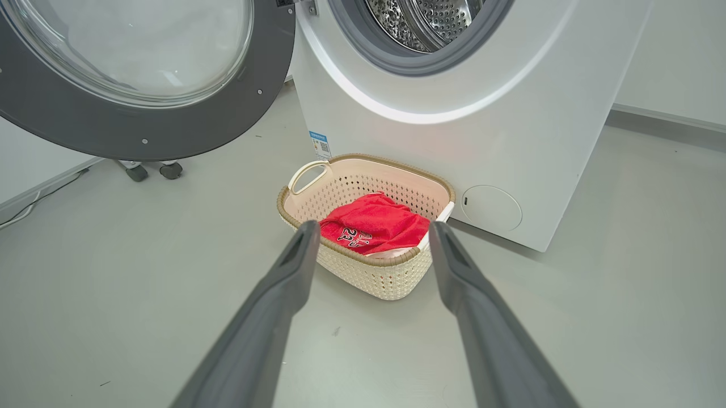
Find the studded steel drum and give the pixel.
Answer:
(437, 22)

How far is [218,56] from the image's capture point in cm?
41.4

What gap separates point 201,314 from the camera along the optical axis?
0.513 metres

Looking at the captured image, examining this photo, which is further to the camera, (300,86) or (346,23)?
(300,86)

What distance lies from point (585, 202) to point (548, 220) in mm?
238

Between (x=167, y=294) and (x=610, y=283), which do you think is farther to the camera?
(x=167, y=294)

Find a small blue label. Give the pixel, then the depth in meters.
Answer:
(320, 145), 0.711 meters

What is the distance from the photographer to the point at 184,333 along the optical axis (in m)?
0.488

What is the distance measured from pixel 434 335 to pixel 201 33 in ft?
1.852

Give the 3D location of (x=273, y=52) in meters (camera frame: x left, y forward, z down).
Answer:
(0.151, 0.478, -0.301)

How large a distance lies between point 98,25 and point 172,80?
0.095m

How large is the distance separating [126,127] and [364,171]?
0.395 m

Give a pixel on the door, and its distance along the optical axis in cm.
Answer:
(141, 132), 40.4 cm

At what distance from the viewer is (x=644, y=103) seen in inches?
28.08

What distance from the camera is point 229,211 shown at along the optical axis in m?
0.732

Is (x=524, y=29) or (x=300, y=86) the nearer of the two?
(x=524, y=29)

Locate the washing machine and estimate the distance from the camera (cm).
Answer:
(510,113), 38.1 cm

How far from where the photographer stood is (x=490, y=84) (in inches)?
15.23

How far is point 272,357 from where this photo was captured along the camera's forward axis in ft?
0.231

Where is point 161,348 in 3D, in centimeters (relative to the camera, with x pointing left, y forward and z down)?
(34.3, 47.3, 21.1)

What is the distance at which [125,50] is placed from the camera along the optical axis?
346 mm
